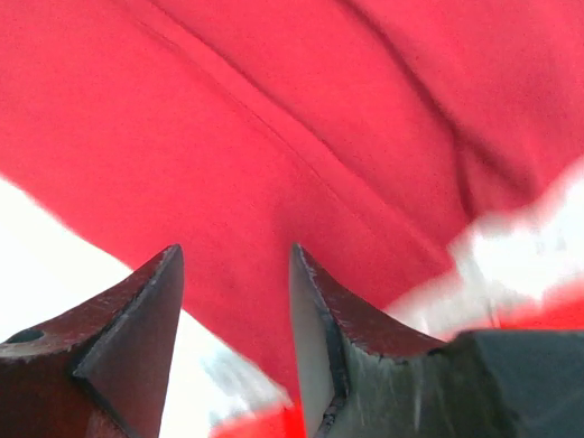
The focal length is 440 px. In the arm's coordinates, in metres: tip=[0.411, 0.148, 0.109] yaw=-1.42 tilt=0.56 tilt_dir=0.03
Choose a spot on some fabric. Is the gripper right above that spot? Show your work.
Fabric: at (232, 98)
Going straight down, the gripper lands at: (229, 183)
Gap right in the picture ≈ 0.003 m
Gap up in the picture ≈ 0.044 m
Picture right, in the arm's axes = (cos(yaw), sin(yaw)) = (cos(-1.42), sin(-1.42)) = (0.150, -0.989)
Picture up, in the arm's axes = (-sin(yaw), cos(yaw)) = (0.989, 0.150)
Move = gap right × picture right + gap up × picture up = 0.003 × (0.150, -0.989) + 0.044 × (0.989, 0.150) = (0.044, 0.004) m
Target = tip + move = (0.411, 0.148) + (0.044, 0.004) = (0.455, 0.152) m
Length of the move = √(0.044² + 0.004²) = 0.044 m
Lined up (within 0.02 m)? 0.044 ≥ 0.02, so no
